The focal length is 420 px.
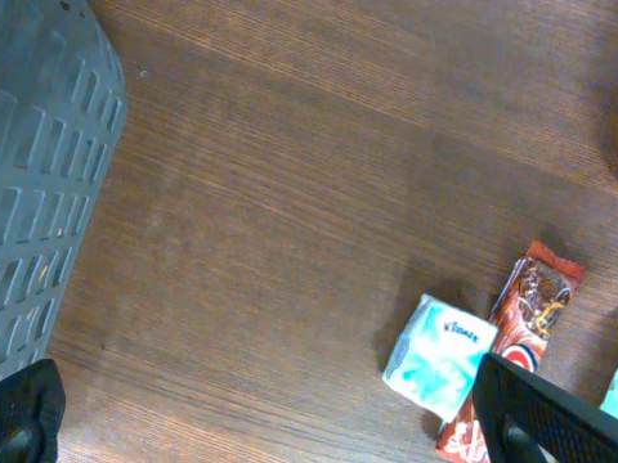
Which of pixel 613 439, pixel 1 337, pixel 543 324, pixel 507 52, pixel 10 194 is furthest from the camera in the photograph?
pixel 507 52

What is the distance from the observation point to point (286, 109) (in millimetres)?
327

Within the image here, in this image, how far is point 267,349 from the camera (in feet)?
1.069

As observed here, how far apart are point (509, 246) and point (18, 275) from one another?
33.6 cm

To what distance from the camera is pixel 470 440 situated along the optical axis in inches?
12.43

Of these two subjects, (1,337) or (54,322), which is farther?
(54,322)

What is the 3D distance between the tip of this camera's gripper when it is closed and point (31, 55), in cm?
15.8

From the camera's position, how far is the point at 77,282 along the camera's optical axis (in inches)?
12.37

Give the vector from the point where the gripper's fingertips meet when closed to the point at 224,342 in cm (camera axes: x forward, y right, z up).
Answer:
(22.9, -5.7, -5.3)

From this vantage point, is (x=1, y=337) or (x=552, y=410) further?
(x=1, y=337)

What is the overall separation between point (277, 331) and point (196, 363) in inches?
2.71

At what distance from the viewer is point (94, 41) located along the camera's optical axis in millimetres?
214

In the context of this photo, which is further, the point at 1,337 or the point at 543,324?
the point at 543,324

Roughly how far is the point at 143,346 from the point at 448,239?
0.254 meters

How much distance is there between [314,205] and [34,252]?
0.638ft

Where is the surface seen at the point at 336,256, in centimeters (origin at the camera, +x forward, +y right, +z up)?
(33.0, 2.1, -2.0)

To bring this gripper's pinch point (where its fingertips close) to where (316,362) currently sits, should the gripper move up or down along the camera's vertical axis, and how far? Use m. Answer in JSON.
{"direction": "down", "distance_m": 0.068}

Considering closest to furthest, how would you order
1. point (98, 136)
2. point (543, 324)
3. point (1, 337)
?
point (1, 337)
point (98, 136)
point (543, 324)

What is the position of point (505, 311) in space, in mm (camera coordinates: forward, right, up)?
(324, 145, -60)

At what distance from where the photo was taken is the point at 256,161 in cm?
32.5

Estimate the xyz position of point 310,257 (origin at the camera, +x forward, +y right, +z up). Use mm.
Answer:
(328, 1, -21)

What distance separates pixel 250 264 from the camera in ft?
1.066

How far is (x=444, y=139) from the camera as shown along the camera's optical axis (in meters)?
0.337

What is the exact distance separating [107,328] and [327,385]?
17.9 cm

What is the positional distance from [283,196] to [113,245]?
5.48 inches

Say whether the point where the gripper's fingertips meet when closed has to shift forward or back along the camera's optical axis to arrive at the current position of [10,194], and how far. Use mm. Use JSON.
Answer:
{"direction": "forward", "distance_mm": 77}

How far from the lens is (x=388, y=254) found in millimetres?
333
